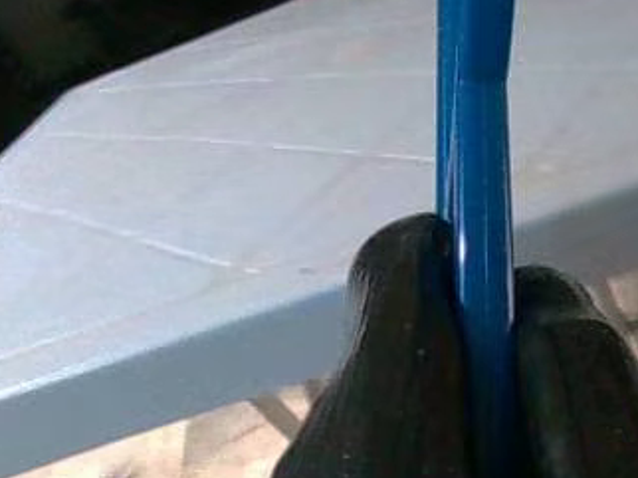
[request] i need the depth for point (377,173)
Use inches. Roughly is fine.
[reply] I'd say 17 inches.
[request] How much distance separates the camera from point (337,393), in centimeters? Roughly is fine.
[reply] 7 centimeters or so.
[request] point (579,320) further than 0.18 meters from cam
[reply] no
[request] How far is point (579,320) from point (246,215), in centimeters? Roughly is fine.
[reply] ~38 centimeters
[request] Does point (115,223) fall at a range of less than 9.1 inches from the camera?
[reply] no
